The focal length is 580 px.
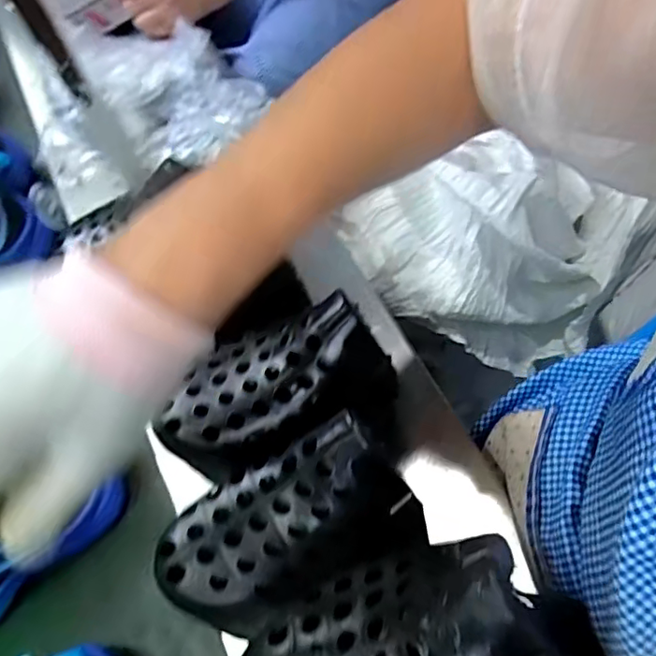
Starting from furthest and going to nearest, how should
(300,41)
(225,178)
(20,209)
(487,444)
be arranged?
(300,41) > (20,209) > (487,444) > (225,178)

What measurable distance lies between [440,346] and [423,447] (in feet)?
0.988

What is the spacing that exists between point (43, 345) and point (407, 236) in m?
0.544

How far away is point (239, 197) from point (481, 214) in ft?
1.460

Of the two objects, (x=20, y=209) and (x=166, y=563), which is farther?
(x=20, y=209)

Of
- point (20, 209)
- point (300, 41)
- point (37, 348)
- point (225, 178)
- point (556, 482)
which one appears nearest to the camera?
point (37, 348)

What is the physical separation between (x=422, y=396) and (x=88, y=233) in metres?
0.302

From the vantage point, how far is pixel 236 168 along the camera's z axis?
0.238 meters

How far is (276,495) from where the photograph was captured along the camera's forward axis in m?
0.334

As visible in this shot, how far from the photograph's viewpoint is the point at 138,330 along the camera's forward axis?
0.218 meters

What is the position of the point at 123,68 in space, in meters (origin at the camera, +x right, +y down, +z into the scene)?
(-0.224, -0.288, 0.730)

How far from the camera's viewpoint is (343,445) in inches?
12.75

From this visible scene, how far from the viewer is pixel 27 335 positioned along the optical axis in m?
0.209

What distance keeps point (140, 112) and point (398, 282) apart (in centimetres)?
35.7

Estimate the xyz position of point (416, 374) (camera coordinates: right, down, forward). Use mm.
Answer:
(81, 43, 508)

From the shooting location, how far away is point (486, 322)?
686mm

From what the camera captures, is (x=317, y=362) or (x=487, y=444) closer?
(x=317, y=362)

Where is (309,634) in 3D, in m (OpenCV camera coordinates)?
(-0.008, 0.141, 0.254)

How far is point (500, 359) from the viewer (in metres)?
0.725

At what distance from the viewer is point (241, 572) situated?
0.326 m

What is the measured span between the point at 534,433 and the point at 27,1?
19.62 inches

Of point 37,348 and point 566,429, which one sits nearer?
point 37,348

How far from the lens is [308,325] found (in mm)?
361
